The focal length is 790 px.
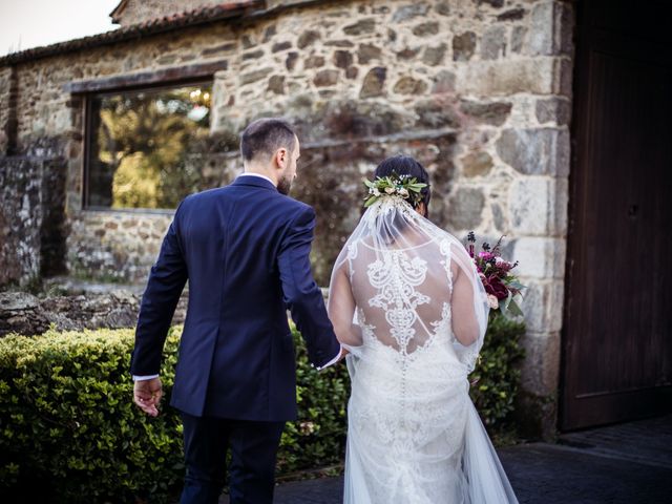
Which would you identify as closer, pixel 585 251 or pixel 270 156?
pixel 270 156

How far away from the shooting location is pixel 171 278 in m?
3.29

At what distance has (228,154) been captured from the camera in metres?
9.27

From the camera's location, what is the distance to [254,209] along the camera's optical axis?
10.5 feet

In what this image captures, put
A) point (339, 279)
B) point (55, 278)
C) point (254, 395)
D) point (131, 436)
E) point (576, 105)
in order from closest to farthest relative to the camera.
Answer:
point (254, 395), point (339, 279), point (131, 436), point (576, 105), point (55, 278)

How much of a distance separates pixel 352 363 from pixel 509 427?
324 centimetres

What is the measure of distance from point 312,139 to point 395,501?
17.2ft

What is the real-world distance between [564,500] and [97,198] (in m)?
9.01

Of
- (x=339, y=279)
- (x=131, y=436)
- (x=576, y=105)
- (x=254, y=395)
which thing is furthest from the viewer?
(x=576, y=105)

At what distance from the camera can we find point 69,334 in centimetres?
463

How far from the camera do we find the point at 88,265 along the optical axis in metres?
11.4

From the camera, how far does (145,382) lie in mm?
3348

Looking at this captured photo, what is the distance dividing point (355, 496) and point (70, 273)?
8993mm

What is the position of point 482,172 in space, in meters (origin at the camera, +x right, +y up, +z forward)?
(1.26, 0.68, 6.86)

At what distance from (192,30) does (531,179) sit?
533 centimetres

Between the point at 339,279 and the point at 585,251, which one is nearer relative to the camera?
the point at 339,279

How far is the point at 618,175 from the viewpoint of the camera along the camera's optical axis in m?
7.05

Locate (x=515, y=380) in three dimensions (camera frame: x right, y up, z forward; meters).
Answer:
(1.48, -1.06, 6.55)

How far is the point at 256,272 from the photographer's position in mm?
3150

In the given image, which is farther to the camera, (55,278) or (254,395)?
(55,278)

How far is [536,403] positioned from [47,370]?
4.00 metres

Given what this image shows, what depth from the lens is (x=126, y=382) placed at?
443 cm

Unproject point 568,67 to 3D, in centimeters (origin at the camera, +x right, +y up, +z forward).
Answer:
(192, 152, 657)
